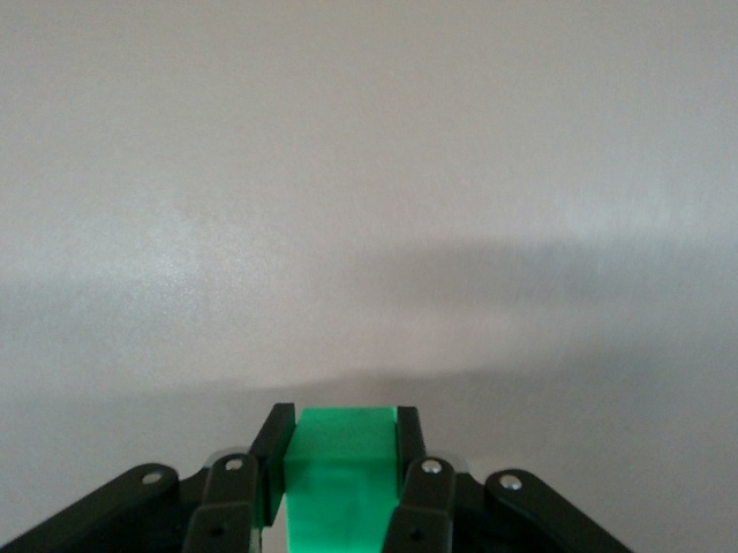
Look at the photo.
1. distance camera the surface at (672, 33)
21.9 centimeters
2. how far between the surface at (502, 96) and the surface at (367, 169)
7.6 centimeters
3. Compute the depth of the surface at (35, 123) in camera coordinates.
22.2 centimeters
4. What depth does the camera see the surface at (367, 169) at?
22.2 centimeters
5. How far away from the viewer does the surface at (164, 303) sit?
22.4 centimeters
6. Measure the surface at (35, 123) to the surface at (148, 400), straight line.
15.0 centimeters
